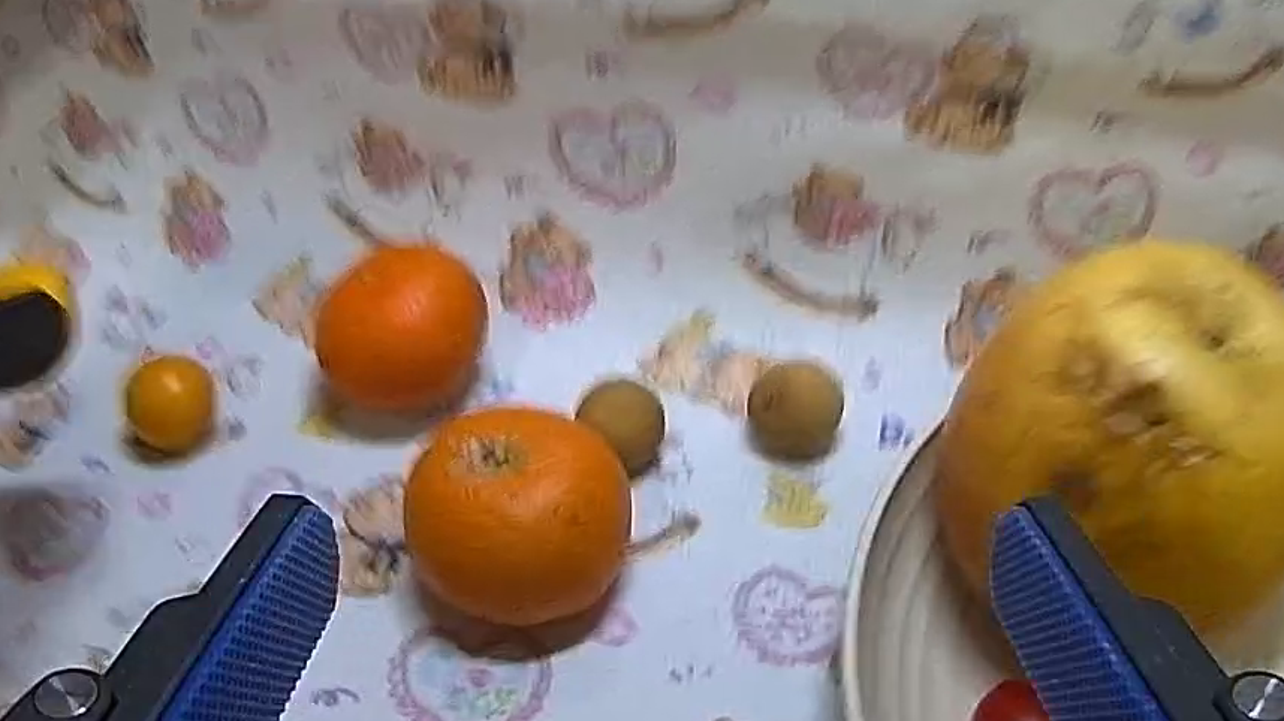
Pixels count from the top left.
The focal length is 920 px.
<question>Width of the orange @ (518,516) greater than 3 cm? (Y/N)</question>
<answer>Y</answer>
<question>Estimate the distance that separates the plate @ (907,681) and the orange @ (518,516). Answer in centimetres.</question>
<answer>approximately 8.7 cm</answer>
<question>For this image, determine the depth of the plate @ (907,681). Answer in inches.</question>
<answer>approximately 6.7 in</answer>
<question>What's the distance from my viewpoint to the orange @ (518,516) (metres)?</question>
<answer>approximately 0.177 m</answer>
